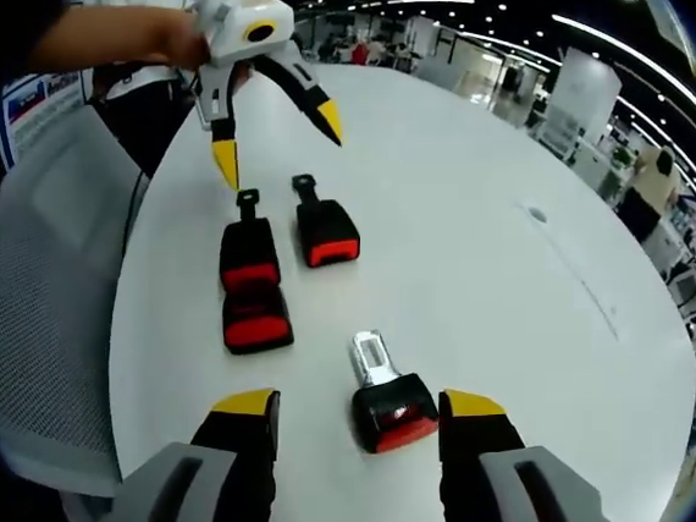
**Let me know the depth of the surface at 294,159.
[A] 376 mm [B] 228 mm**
A

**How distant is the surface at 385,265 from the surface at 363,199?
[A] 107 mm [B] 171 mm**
A

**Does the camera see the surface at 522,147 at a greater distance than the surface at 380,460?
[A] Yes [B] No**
A

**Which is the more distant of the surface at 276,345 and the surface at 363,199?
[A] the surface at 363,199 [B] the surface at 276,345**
A

